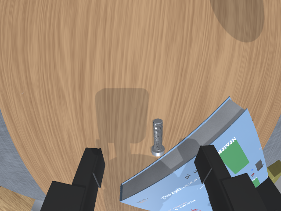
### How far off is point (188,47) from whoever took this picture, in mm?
90 millimeters

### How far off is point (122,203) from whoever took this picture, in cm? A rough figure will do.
18 centimeters

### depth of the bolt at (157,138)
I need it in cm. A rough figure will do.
11 centimeters

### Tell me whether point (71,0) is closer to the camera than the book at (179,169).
Yes

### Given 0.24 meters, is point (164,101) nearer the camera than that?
Yes

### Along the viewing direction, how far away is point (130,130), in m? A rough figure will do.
0.12 meters

